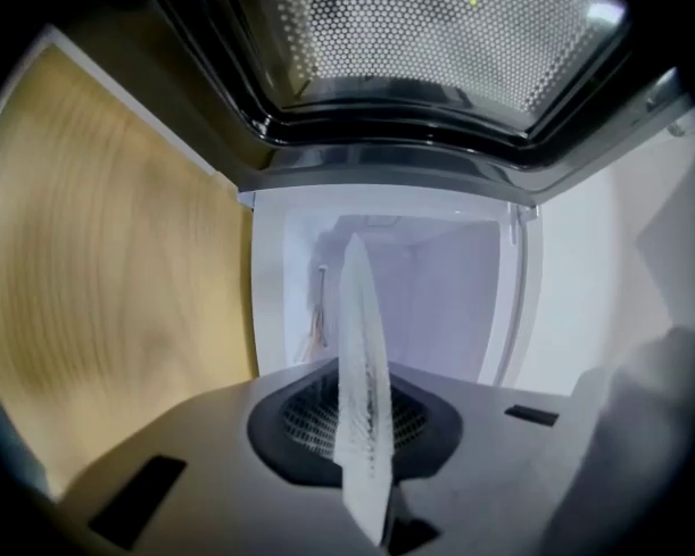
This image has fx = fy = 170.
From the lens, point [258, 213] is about 0.12 meters away.
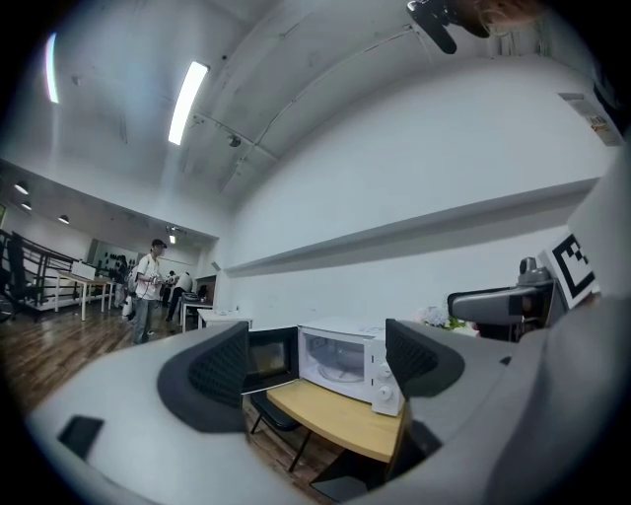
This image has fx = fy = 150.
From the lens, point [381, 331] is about 0.42 meters away.
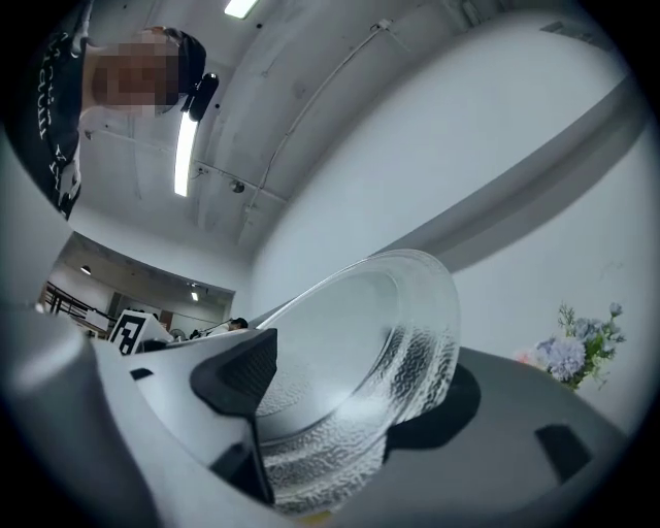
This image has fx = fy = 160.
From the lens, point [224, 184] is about 1.95 meters away.
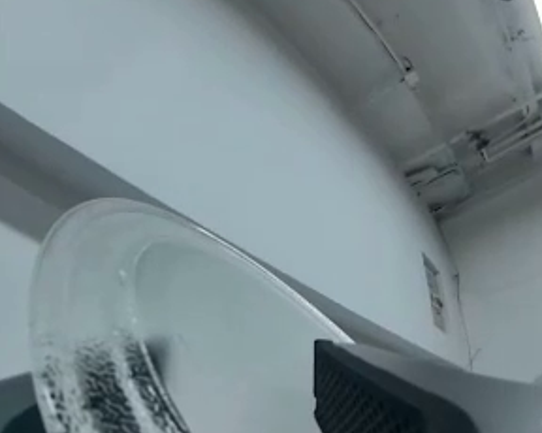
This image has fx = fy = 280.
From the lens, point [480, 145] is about 2.25 meters away.
